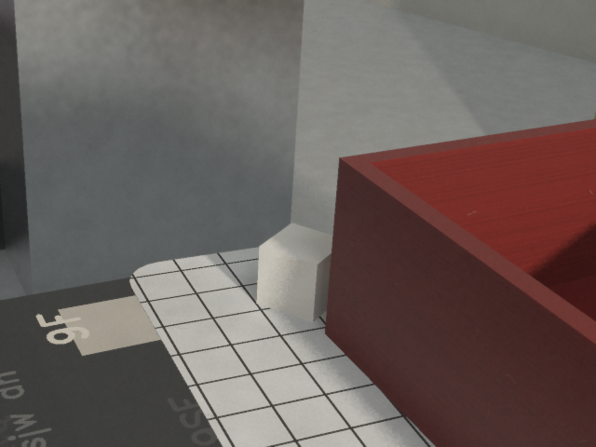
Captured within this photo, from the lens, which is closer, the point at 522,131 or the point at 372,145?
the point at 522,131

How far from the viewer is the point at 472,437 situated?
325mm

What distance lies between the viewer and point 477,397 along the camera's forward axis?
1.046 ft

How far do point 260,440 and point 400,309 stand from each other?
0.065m

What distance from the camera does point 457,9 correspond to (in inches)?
170.24

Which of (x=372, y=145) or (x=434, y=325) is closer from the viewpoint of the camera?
(x=434, y=325)

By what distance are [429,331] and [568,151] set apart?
12.1 centimetres

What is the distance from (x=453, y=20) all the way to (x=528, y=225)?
406.5cm

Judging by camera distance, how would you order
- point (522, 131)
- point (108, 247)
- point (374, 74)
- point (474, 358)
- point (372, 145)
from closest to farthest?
1. point (474, 358)
2. point (522, 131)
3. point (108, 247)
4. point (372, 145)
5. point (374, 74)

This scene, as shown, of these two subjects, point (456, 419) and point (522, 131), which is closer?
point (456, 419)

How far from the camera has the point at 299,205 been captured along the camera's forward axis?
8.662 ft

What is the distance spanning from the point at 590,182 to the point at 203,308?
0.169 meters

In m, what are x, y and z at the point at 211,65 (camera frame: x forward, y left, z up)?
(2.047, 0.172, 0.315)

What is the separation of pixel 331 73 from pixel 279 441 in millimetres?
3373

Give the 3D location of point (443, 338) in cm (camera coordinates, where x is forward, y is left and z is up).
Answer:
(33.0, -4.7, -3.7)

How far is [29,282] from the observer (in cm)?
209.8

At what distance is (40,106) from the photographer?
6.313 feet

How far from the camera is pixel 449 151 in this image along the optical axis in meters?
0.385

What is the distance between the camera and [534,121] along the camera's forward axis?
3321mm

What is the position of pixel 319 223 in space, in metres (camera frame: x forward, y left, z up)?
(2.549, -0.054, -0.001)

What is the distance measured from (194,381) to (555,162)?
0.554ft

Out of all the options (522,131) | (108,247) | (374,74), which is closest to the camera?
(522,131)

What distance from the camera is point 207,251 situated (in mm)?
2230
